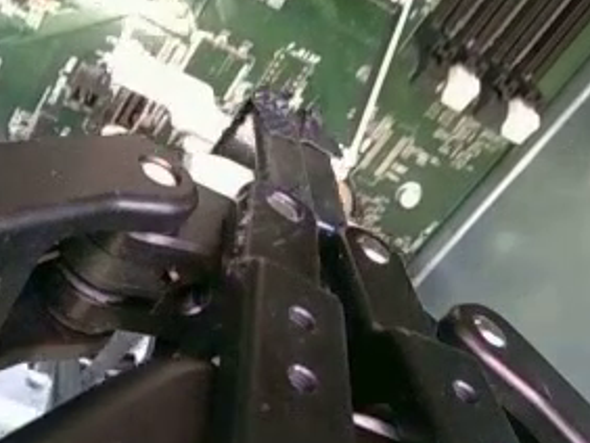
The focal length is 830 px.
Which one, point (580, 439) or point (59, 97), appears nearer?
point (580, 439)

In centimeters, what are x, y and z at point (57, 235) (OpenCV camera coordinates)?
(-2.8, 0.2, 9.7)

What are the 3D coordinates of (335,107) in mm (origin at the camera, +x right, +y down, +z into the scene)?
(11, -33, 238)

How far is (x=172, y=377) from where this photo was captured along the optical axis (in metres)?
0.082

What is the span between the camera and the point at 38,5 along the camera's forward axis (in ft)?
0.697

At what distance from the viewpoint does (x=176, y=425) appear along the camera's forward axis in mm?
77

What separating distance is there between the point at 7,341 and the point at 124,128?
0.424 ft

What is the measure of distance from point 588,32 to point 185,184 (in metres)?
0.152

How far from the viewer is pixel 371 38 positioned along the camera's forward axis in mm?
227

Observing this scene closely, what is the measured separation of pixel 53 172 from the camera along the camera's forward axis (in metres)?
0.101

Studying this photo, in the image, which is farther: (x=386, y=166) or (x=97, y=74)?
(x=386, y=166)

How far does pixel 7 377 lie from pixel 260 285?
0.115 meters

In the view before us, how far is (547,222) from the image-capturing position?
229 millimetres

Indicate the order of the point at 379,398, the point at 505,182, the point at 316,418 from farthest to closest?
the point at 505,182 → the point at 379,398 → the point at 316,418

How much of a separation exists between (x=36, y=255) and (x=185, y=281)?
2.2cm

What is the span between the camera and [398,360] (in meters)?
0.100

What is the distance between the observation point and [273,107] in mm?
159

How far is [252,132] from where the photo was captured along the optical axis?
153 mm

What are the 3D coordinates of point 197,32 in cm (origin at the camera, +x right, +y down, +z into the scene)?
(-2.6, -5.1, 22.1)

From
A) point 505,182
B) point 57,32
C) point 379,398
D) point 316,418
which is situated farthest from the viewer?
point 505,182

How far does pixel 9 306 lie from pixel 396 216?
0.178 meters

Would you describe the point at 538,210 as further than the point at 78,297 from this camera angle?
Yes
